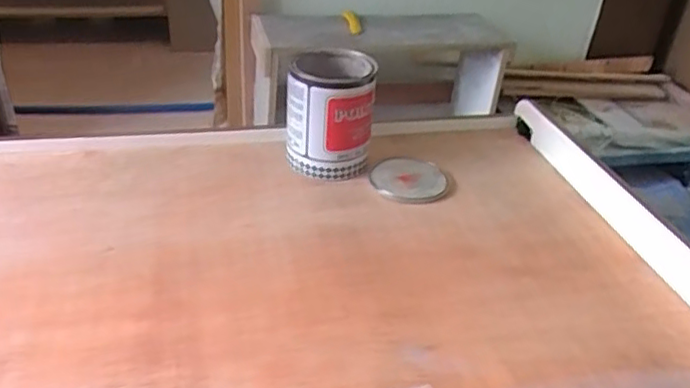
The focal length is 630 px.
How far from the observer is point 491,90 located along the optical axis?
1775 millimetres

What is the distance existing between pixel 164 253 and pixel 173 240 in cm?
3.8

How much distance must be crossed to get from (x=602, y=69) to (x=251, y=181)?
1.444m

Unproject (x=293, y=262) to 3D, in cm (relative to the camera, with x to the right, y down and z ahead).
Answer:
(-8.1, 10.7, 98.1)

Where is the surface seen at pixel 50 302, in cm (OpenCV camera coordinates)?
(-41.6, 15.3, 88.5)

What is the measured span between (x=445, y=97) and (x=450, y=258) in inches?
44.93

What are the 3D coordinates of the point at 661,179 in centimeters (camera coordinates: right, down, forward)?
(97.1, -4.4, 192.2)

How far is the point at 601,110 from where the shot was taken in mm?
1924

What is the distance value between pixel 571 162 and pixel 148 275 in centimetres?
89.8

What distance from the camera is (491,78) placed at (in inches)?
69.60

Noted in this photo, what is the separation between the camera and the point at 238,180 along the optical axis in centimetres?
115.7

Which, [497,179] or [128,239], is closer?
[128,239]

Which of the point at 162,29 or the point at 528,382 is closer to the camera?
the point at 528,382

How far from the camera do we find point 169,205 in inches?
43.02

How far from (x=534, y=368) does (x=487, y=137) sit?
25.99 inches

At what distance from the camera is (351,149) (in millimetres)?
1165

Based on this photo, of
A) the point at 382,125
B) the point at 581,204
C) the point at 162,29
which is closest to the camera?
the point at 581,204

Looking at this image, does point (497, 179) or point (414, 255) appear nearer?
point (414, 255)

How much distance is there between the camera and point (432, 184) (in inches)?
46.33

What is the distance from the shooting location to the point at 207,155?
3.978ft

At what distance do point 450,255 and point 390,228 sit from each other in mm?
118

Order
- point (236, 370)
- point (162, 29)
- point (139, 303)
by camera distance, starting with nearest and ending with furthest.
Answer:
point (236, 370) → point (139, 303) → point (162, 29)

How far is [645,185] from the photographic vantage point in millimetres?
1858
